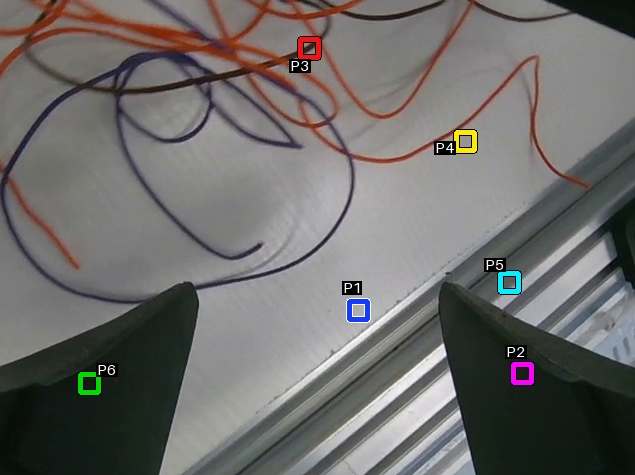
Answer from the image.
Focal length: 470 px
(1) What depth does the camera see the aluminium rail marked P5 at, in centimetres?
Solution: Seen from the camera, the aluminium rail marked P5 lies at a depth of 28.2 centimetres.
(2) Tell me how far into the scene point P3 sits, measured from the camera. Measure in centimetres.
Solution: The camera is separated from point P3 by 20.3 centimetres.
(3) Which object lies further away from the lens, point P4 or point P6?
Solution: Checking point P4 against point P6, the farther from the camera turns out to be point P4.
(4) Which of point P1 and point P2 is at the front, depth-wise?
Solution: Measured from the camera, the closer of point P1 and point P2 is point P2.
